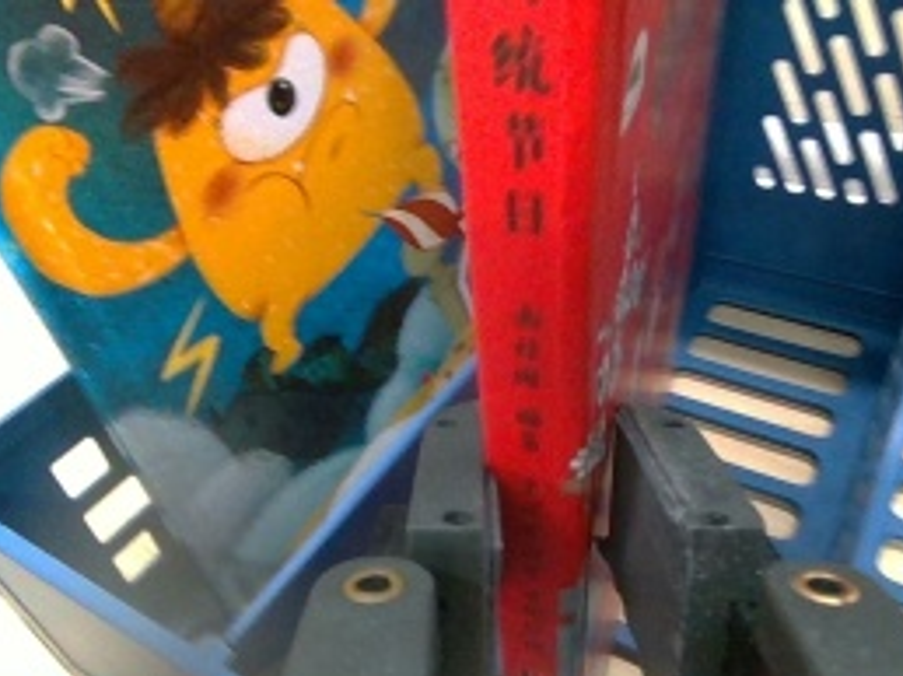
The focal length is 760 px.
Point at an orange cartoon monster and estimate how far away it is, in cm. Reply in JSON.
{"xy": [271, 96], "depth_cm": 17.8}
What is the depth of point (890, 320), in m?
0.290
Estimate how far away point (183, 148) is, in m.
0.166
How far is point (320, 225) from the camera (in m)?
0.200
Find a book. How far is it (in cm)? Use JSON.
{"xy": [194, 148], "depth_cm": 16.7}
